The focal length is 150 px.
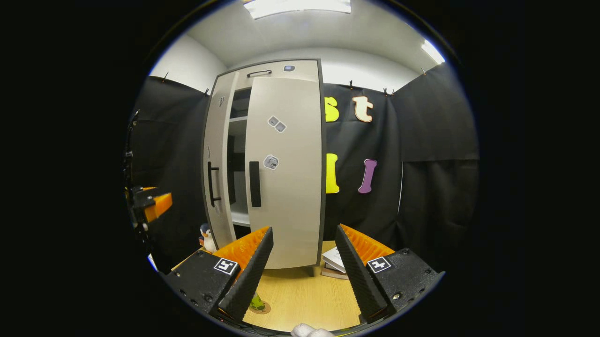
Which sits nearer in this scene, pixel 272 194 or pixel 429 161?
pixel 272 194

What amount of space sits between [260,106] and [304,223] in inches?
16.96

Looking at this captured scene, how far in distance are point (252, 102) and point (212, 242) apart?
68.6 centimetres

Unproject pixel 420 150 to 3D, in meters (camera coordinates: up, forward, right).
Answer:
(0.179, 0.829, 0.879)

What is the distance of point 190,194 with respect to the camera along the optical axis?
2.454ft

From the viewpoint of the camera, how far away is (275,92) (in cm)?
40.3

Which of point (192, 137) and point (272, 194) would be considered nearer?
point (272, 194)

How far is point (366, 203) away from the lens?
0.99 m

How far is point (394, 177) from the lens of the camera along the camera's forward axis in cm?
102.2

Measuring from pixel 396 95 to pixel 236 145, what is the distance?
1392 millimetres

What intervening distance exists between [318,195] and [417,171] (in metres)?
0.93

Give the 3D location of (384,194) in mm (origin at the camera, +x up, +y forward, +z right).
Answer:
(-192, 1010, 642)

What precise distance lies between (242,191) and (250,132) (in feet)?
1.61

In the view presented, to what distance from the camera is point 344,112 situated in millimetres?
950

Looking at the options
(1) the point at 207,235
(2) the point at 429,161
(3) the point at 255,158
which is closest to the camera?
(3) the point at 255,158

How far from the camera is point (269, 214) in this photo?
0.42 meters

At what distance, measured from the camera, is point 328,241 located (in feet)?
2.85

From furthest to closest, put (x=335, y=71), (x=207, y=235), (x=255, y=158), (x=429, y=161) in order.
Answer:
(x=335, y=71), (x=429, y=161), (x=207, y=235), (x=255, y=158)

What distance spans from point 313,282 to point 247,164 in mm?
604

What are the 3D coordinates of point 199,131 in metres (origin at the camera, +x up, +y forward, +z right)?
(0.330, 0.856, -0.722)

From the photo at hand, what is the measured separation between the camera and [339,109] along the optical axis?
949 mm

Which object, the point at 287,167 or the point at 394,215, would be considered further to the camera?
the point at 394,215

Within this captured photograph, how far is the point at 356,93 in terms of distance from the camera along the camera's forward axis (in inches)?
38.68
